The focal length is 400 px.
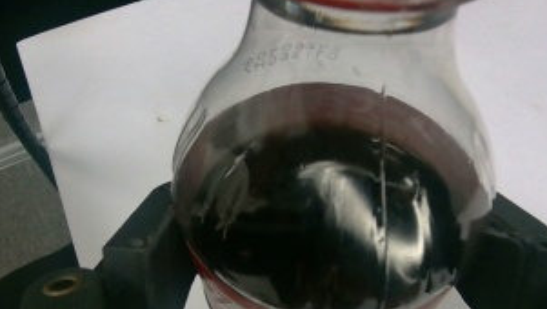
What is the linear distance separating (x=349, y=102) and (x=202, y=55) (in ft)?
1.009

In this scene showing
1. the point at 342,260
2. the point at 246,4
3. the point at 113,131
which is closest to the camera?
the point at 342,260

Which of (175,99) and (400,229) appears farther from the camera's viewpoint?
(175,99)

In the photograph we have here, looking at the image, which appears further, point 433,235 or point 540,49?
point 540,49

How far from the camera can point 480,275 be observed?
85 mm

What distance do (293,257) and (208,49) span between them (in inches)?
12.59

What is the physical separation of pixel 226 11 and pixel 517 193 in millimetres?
307

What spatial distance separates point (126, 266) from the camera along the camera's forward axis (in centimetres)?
7.2

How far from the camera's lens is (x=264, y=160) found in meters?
0.070

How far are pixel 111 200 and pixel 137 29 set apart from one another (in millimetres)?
207

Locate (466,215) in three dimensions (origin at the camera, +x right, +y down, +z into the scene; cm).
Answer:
(3.7, 1.2, 7.4)

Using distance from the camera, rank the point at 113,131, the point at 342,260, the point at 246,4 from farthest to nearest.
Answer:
the point at 246,4 → the point at 113,131 → the point at 342,260

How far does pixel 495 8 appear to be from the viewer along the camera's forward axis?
0.360 meters

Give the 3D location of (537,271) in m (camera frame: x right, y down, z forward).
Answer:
(0.050, 0.022, 0.072)

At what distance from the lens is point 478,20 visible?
350mm

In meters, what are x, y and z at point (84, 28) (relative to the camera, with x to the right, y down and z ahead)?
(-0.190, -0.127, 0.409)

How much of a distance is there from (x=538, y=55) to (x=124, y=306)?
35.2 cm

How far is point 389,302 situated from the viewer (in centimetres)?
6.8

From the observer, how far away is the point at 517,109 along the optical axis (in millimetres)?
273

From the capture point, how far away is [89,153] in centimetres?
28.9

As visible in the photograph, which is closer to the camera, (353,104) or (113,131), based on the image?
(353,104)

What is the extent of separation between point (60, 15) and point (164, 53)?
43.2 cm

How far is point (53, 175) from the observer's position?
28.3 centimetres
